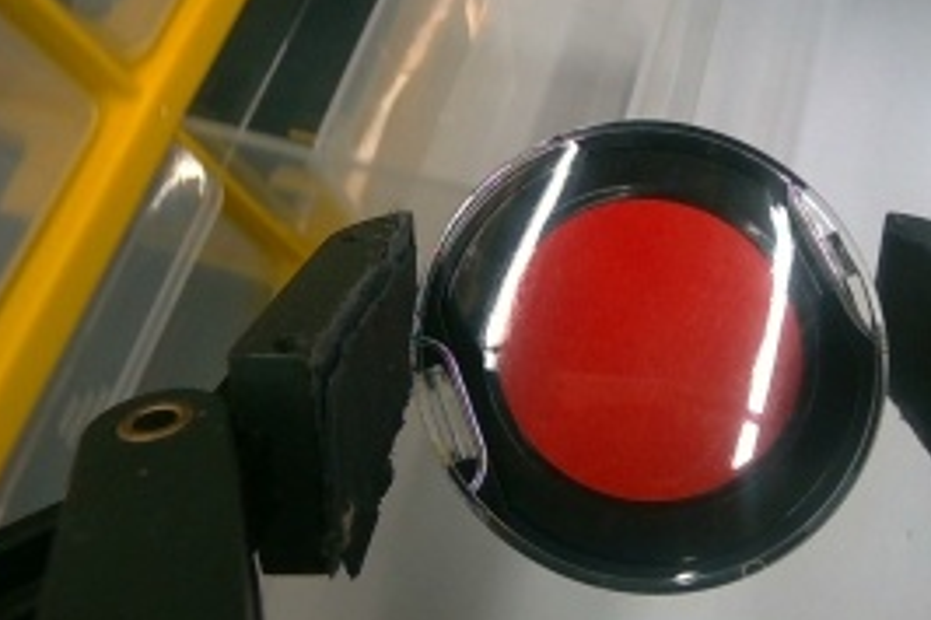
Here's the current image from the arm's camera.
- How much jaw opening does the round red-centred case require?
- 53mm
